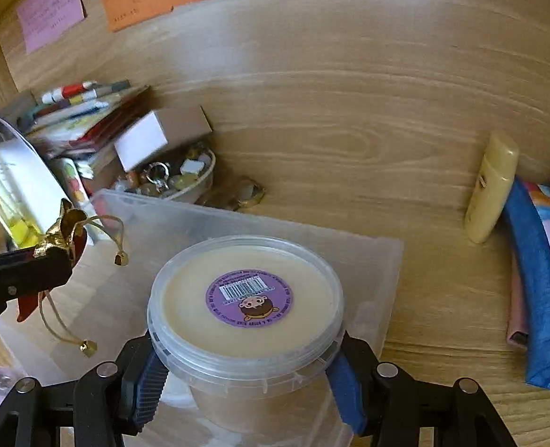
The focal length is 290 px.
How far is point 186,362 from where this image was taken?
7.4cm

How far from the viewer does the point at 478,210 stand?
220mm

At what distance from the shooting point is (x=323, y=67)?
8.86 inches

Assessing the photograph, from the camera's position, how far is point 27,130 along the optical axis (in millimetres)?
250

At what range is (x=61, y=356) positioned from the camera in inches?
7.46

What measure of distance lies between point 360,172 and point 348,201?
35mm

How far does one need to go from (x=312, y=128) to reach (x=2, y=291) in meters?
0.272

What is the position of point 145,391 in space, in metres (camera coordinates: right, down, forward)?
(-0.036, 0.048, 0.067)

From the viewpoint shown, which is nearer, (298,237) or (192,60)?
(298,237)

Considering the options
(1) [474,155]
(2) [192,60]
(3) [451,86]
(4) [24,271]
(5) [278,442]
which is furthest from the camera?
(2) [192,60]

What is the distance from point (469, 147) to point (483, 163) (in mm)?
27

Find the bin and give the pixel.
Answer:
[375, 286]

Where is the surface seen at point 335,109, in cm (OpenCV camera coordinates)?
(5.7, -10.4, 24.9)

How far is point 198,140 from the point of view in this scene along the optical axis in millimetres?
291

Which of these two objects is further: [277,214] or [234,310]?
[277,214]

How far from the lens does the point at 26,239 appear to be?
30.2 centimetres

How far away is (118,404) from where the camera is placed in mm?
59

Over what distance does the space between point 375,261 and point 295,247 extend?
0.068 metres

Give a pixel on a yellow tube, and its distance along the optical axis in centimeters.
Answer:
(492, 185), 19.3 centimeters
